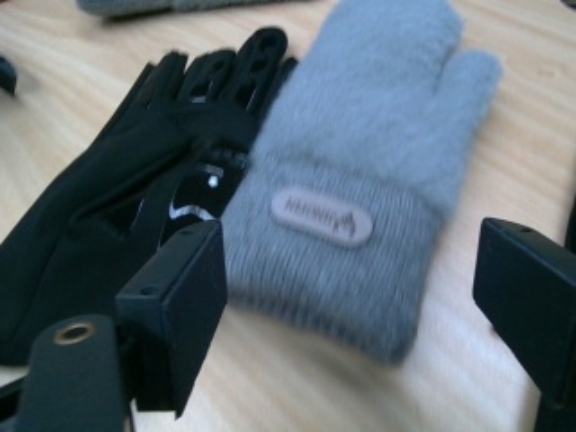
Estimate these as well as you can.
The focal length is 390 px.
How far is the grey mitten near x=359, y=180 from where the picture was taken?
0.152 m.

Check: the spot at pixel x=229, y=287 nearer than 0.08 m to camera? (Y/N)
N.

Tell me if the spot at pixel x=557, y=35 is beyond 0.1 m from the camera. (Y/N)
Y.

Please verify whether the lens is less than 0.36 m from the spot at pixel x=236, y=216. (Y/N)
Y.

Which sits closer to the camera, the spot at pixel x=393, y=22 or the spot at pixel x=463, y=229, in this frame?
The spot at pixel x=463, y=229.

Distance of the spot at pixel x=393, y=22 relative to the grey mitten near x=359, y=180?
0.101 m.

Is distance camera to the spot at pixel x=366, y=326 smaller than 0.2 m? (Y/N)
Y.

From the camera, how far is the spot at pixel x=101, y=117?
0.237 m.

